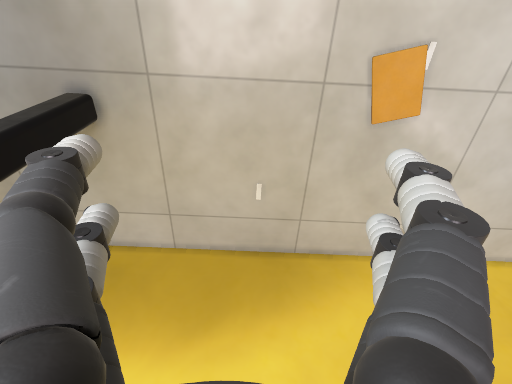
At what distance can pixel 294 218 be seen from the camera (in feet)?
4.084

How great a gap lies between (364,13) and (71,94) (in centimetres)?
97.9

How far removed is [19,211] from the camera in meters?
0.066

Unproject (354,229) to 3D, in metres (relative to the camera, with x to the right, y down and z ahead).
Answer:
(0.465, 0.177, 1.277)

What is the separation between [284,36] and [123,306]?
45.24 inches

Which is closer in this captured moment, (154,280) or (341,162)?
(341,162)

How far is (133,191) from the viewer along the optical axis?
1172mm

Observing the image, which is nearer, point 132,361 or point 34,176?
point 34,176

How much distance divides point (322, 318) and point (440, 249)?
1.144 m

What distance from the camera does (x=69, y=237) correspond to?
0.216ft

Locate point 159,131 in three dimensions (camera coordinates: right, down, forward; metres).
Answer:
(-0.365, -0.229, 1.023)

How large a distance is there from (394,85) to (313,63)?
0.941 feet

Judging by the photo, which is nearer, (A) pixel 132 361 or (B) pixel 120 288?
(A) pixel 132 361

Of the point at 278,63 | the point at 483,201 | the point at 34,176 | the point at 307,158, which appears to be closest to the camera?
the point at 34,176

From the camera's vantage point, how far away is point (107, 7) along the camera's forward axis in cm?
81.3

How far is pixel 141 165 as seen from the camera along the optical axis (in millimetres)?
1103

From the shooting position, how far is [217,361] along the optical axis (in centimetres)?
92.1

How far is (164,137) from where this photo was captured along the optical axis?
1036 mm

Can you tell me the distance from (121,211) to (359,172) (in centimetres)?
105.8

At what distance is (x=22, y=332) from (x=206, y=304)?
45.34 inches

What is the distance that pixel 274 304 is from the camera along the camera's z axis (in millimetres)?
1114

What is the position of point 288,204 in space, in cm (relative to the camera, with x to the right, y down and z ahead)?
(14.4, 5.6, 120.2)

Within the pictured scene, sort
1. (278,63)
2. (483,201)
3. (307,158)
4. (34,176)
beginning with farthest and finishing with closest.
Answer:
(483,201) → (307,158) → (278,63) → (34,176)
